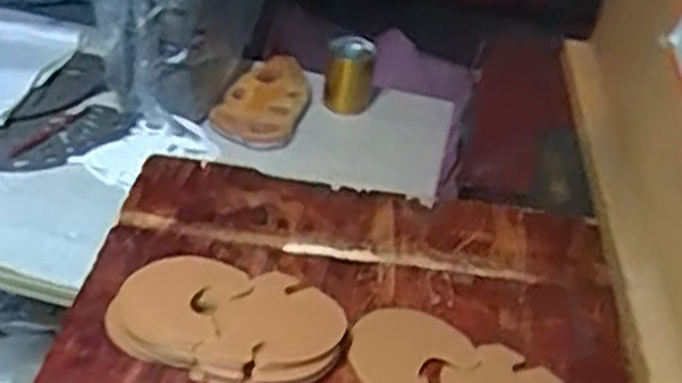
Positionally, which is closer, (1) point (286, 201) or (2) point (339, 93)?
(1) point (286, 201)

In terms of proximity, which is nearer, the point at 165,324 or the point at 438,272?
the point at 165,324

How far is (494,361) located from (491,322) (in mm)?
50

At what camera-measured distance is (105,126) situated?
118.7 centimetres

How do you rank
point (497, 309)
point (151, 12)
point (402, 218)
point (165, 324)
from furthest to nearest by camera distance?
point (151, 12) > point (402, 218) > point (497, 309) > point (165, 324)

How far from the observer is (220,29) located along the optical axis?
4.129ft

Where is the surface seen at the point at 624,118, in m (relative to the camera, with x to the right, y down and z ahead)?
(0.270, -0.070, 0.867)

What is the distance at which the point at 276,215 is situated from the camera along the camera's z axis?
0.86 meters

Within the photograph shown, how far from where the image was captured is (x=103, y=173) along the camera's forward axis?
1.11m

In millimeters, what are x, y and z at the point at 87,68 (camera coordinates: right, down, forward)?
(-366, -179, 1284)

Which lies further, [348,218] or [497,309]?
[348,218]

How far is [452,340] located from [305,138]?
656 mm

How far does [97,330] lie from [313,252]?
8.35 inches

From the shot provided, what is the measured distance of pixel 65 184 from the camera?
43.71 inches

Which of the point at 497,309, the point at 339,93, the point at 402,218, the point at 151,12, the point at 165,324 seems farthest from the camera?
the point at 339,93

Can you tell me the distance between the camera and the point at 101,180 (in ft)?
3.62

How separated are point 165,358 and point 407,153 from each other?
0.65m

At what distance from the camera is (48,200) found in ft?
3.63

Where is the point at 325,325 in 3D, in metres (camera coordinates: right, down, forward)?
(-0.012, 0.105, 0.699)

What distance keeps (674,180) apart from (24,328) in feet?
3.34

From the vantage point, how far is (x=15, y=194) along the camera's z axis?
1.11 m

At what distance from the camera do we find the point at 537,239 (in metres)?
0.85

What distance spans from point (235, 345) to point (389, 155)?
0.64 meters
